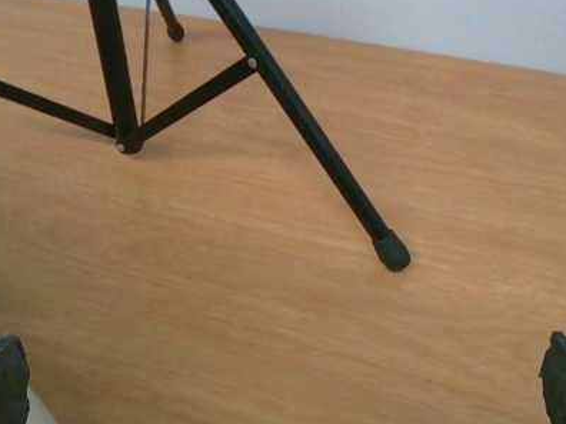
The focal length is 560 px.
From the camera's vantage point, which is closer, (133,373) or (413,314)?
(133,373)

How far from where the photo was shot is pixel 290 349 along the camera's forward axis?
1.058 ft

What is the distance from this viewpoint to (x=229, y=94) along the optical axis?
0.525m

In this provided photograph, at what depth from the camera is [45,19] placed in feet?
2.127

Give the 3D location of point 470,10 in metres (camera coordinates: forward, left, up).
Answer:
(0.555, -0.190, 0.204)

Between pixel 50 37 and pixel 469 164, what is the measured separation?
465mm

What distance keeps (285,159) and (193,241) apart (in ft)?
0.369

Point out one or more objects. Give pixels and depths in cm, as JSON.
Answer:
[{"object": "music stand", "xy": [100, 3], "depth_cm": 35.2}]

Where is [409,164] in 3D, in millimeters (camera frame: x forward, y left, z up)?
(450, -101, 38)

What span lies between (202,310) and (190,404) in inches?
2.36

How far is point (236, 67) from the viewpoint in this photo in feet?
1.061

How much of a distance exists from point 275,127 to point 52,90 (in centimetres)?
22.1

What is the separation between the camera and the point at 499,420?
29.3 centimetres

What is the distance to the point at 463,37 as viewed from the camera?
1.889 ft

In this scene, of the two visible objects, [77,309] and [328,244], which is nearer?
[77,309]

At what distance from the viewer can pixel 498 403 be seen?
0.984 ft

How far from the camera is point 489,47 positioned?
1.885 feet

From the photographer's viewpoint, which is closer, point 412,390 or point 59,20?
point 412,390
